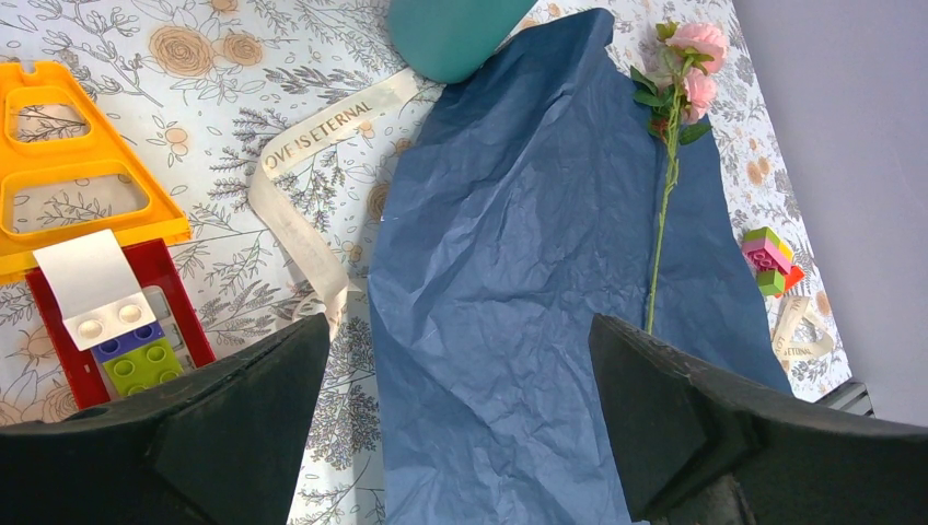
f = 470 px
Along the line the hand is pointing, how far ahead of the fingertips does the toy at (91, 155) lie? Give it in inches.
5.7 inches
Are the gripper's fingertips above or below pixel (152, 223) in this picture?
Below
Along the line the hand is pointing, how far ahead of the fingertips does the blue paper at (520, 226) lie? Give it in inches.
8.9 inches
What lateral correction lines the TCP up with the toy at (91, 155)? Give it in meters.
Left 0.218 meters
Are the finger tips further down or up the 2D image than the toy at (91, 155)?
Down
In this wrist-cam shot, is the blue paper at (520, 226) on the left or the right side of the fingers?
Right
